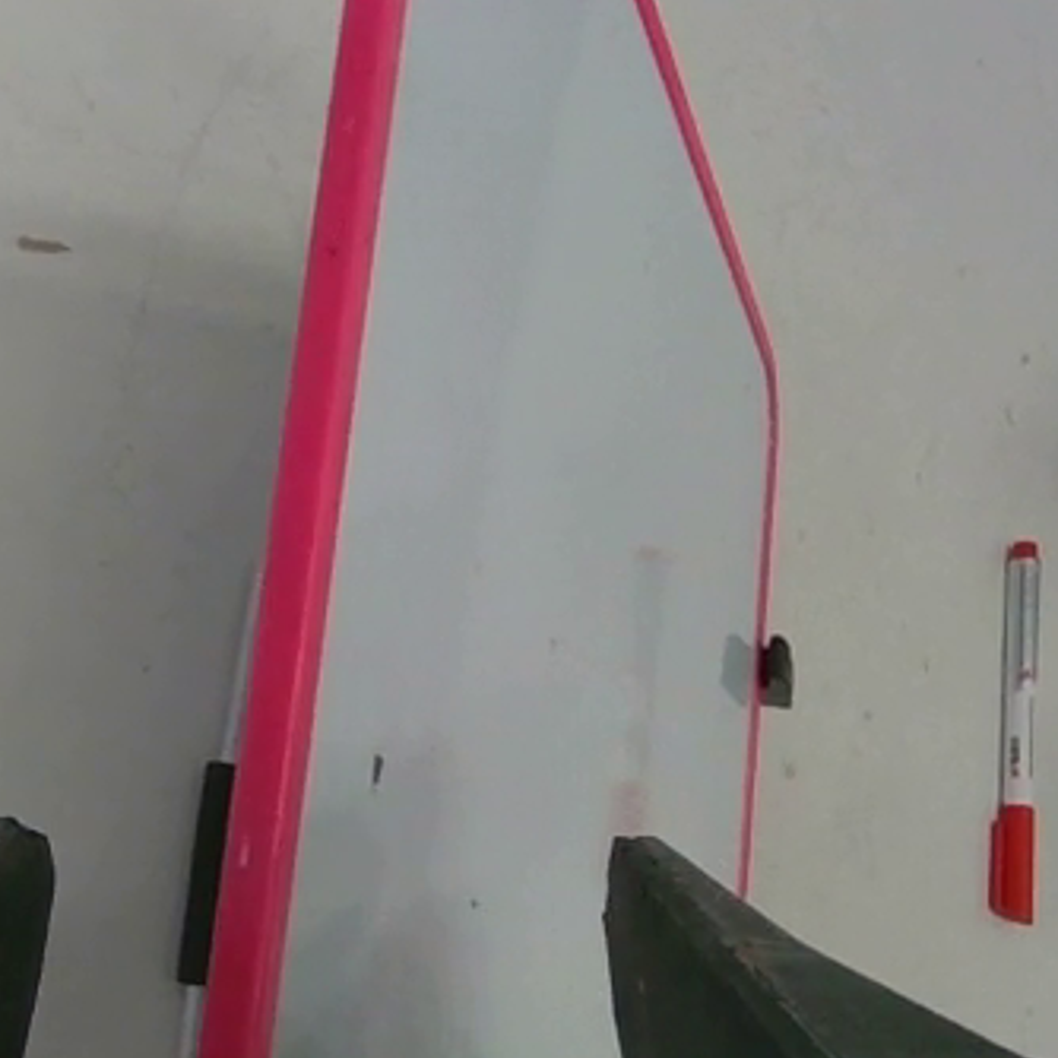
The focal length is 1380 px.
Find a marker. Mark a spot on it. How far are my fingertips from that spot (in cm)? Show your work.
Where the fingertips would meet: pixel (319, 860), depth ≈ 14.9 cm
Marker: pixel (1012, 831), depth ≈ 48.8 cm
Forward = object depth − fingertip depth = 48.8 − 14.9 = 33.9 cm
Right of the fingertips ≈ 23.6 cm
Down from the fingertips ≈ 2.8 cm
Distance = √(forward² + right² + down²) = √(33.9² + 23.6² + 2.8²) = 41.4 cm
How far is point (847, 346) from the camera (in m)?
0.479
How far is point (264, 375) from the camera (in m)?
0.354
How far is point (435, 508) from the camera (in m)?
0.166
